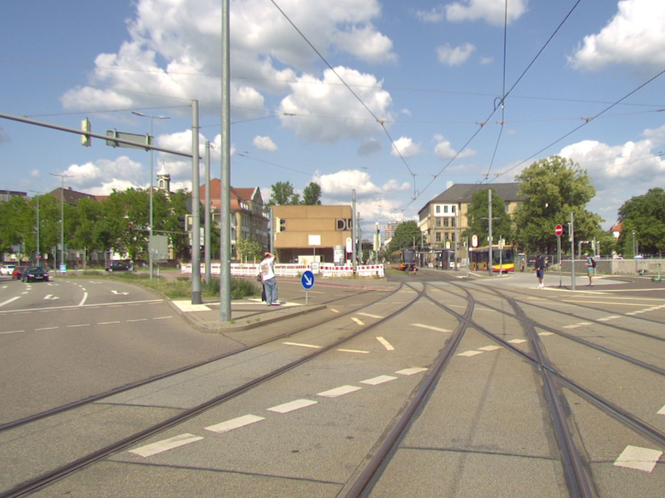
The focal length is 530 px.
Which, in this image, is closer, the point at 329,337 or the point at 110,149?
the point at 329,337

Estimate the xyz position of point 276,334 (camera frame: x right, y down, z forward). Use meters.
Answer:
(-1.16, 1.77, 11.56)

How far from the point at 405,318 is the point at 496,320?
245 centimetres

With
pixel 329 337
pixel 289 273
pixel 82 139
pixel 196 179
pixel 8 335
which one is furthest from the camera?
pixel 289 273

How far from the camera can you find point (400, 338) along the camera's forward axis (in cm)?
1035

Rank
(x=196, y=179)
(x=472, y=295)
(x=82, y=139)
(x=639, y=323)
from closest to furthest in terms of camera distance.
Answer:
(x=639, y=323) → (x=82, y=139) → (x=196, y=179) → (x=472, y=295)

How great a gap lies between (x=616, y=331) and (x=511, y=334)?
227 centimetres

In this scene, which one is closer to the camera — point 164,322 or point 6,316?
point 164,322

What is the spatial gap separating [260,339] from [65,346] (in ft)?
12.8

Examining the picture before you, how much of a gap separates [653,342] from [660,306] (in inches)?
351

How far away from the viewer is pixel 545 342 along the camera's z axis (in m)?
9.43

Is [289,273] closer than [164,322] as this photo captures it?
No

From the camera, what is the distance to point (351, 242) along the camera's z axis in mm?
49450

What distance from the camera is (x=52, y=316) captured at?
18514 mm

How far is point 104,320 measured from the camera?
1653 cm

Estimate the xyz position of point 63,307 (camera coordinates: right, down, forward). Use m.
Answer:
(-10.79, 2.32, 22.93)

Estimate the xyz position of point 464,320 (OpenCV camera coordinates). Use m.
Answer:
(3.55, 1.85, 13.88)

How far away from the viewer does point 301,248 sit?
6107 centimetres

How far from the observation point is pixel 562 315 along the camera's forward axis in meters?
14.2

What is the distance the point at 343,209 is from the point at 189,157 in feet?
136

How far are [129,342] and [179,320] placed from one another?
3.86m

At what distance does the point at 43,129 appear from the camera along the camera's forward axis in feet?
58.7

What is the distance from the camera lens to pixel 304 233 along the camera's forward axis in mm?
61098
